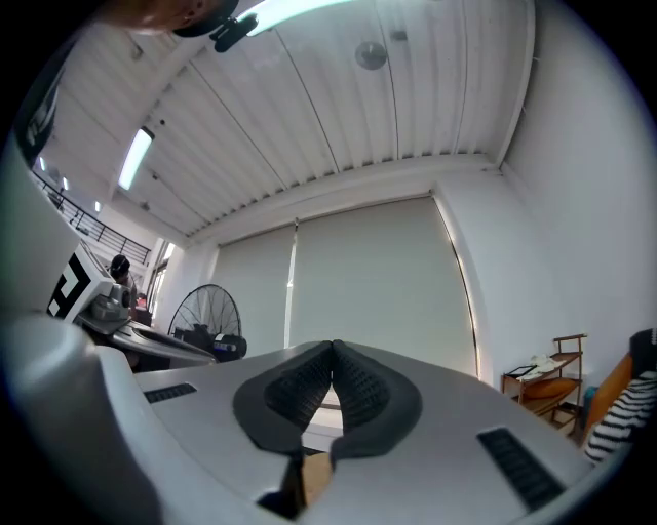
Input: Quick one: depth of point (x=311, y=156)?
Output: Approximately 1.704 m
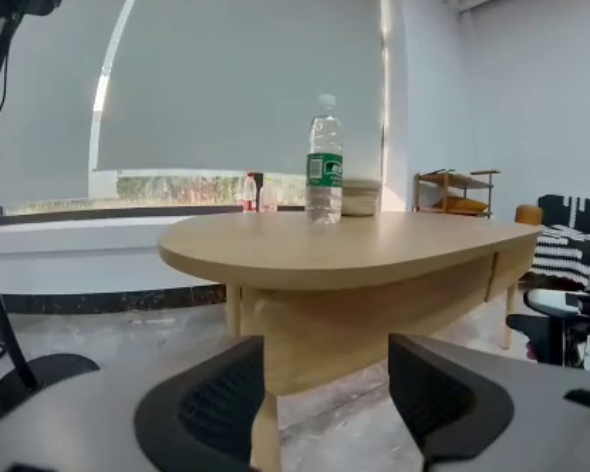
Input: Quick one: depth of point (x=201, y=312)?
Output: Approximately 1.006 m
